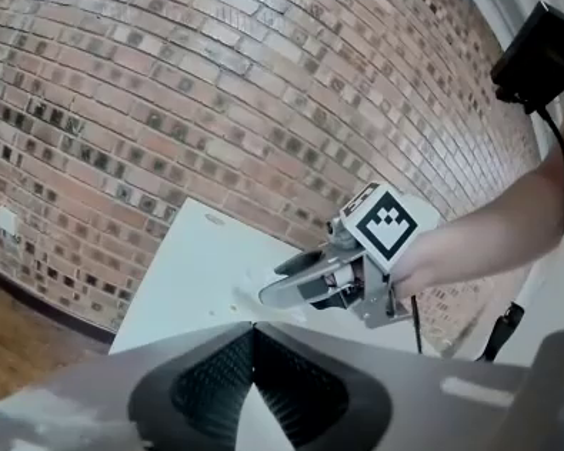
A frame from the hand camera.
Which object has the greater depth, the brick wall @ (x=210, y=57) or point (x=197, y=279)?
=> The brick wall @ (x=210, y=57)
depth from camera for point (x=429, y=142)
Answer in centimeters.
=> 79.4 cm
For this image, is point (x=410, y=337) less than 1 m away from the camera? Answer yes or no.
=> Yes
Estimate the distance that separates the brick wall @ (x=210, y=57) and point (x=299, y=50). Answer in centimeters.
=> 26.8 cm
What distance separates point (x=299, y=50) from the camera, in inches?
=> 21.5 in
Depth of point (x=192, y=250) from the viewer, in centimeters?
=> 34.7 cm
